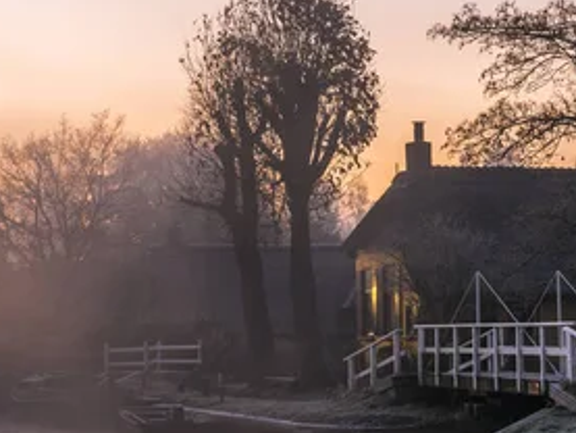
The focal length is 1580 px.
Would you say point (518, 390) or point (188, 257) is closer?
point (518, 390)

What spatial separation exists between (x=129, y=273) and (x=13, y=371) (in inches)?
392

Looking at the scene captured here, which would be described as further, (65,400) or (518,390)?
(65,400)

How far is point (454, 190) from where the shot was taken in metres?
56.5

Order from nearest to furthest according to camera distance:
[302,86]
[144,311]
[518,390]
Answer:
1. [518,390]
2. [302,86]
3. [144,311]

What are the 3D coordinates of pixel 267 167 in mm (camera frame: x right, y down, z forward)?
(-738, -1732, 56168)

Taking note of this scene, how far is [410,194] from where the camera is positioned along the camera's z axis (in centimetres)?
5771

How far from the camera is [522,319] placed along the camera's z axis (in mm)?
48726

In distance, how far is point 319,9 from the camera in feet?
182

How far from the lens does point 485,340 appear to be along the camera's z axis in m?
44.4

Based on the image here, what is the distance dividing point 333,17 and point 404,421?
1735cm

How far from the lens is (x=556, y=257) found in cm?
4053

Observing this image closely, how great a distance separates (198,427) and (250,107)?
1264 cm

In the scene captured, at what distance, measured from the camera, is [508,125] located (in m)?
39.1

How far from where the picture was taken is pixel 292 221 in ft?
181

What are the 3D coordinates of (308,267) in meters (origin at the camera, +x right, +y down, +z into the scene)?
(0.72, 1.79, 55.99)

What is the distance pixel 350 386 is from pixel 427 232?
6983 mm

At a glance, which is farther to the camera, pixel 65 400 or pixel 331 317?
pixel 331 317

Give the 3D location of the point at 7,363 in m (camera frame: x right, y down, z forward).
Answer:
(-12.64, 6.62, 70.99)

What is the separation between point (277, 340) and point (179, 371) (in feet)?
19.3

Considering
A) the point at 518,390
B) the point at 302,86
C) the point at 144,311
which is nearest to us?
the point at 518,390

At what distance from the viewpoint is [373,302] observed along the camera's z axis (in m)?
61.4

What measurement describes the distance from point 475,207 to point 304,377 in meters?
8.74
